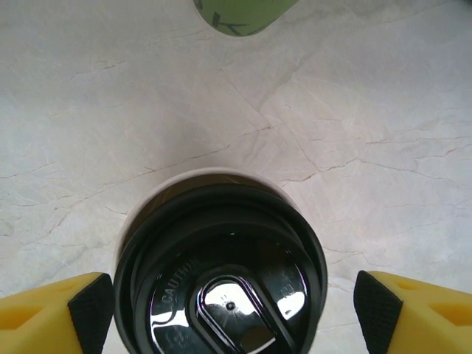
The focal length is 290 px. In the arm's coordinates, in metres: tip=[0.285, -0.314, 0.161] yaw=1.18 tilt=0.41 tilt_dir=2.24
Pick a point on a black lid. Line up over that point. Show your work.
Black lid: pixel (222, 271)
Going straight down, the gripper lands at: (227, 273)
Offset right in the picture ~ -0.002 m
Offset up in the picture ~ 0.001 m
Picture right, in the arm's axes = (cos(yaw), sin(yaw)) = (cos(1.18), sin(1.18)) = (0.381, 0.925)
Picture up, in the arm's axes = (-sin(yaw), cos(yaw)) = (-0.925, 0.381)
Move = offset right * picture right + offset up * picture up = -0.002 * (0.381, 0.925) + 0.001 * (-0.925, 0.381) = (-0.002, -0.001) m
Target = tip + move = (0.285, -0.314) + (-0.002, -0.001) = (0.283, -0.315) m
Distance to move = sqrt((-0.002)**2 + (-0.001)**2) = 0.002 m
Already lined up (within 0.02 m)? 0.002 < 0.02, so yes
